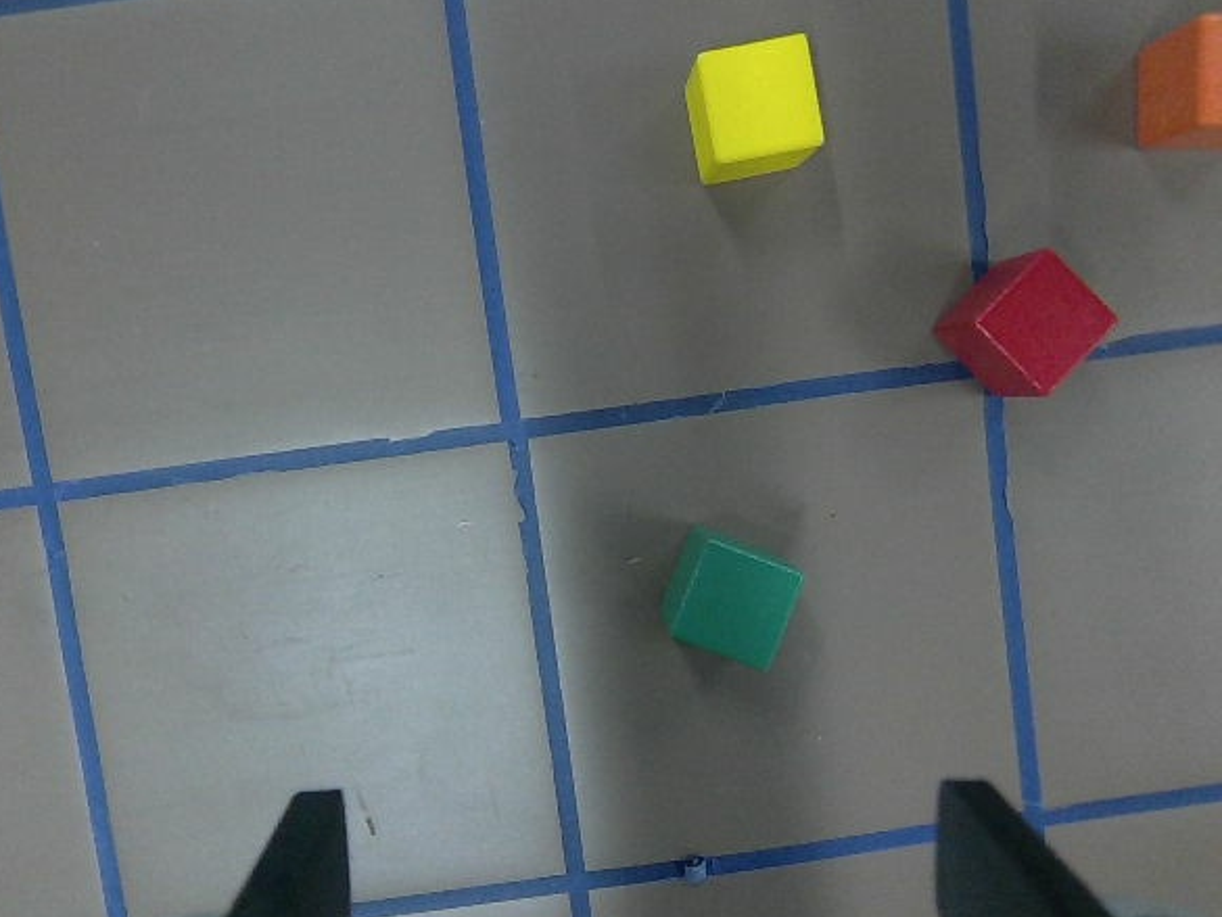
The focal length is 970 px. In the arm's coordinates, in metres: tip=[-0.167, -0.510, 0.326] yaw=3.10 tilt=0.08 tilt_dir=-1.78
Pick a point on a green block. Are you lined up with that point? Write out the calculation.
Green block: pixel (732, 596)
Going straight down, the gripper lands at: (580, 552)
Error right in the image ≈ 0.067 m
Error up in the image ≈ -0.015 m
Image right, in the arm's axes = (cos(yaw), sin(yaw)) = (cos(3.10), sin(3.10)) = (-0.999, 0.042)
Image up, in the arm's axes = (-sin(yaw), cos(yaw)) = (-0.042, -0.999)
Move = error right × image right + error up × image up = 0.067 × (-0.999, 0.042) + (-0.015) × (-0.042, -0.999) = (-0.066, 0.018) m
Goal = tip + move = (-0.167, -0.510) + (-0.066, 0.018) = (-0.233, -0.492) m
Distance to move = √((-0.066)² + 0.018²) = 0.068 m
Lined up (within 0.02 m)? 0.068 ≥ 0.02, so no
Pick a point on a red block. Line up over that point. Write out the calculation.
Red block: pixel (1028, 320)
Going straight down, the gripper lands at: (580, 552)
Error right in the image ≈ 0.203 m
Error up in the image ≈ 0.107 m
Image right, in the arm's axes = (cos(yaw), sin(yaw)) = (cos(3.10), sin(3.10)) = (-0.999, 0.042)
Image up, in the arm's axes = (-sin(yaw), cos(yaw)) = (-0.042, -0.999)
Move = error right × image right + error up × image up = 0.203 × (-0.999, 0.042) + 0.107 × (-0.042, -0.999) = (-0.207, -0.098) m
Goal = tip + move = (-0.167, -0.510) + (-0.207, -0.098) = (-0.374, -0.608) m
Distance to move = √((-0.207)² + (-0.098)²) = 0.229 m
Lined up to begin with (within 0.02 m)? 0.229 ≥ 0.02, so no
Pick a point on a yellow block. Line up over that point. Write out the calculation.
Yellow block: pixel (750, 95)
Going straight down, the gripper lands at: (580, 552)
Error right in the image ≈ 0.078 m
Error up in the image ≈ 0.208 m
Image right, in the arm's axes = (cos(yaw), sin(yaw)) = (cos(3.10), sin(3.10)) = (-0.999, 0.042)
Image up, in the arm's axes = (-sin(yaw), cos(yaw)) = (-0.042, -0.999)
Move = error right × image right + error up × image up = 0.078 × (-0.999, 0.042) + 0.208 × (-0.042, -0.999) = (-0.087, -0.205) m
Goal = tip + move = (-0.167, -0.510) + (-0.087, -0.205) = (-0.254, -0.715) m
Distance to move = √((-0.087)² + (-0.205)²) = 0.223 m
Lined up to begin with (within 0.02 m)? 0.223 ≥ 0.02, so no
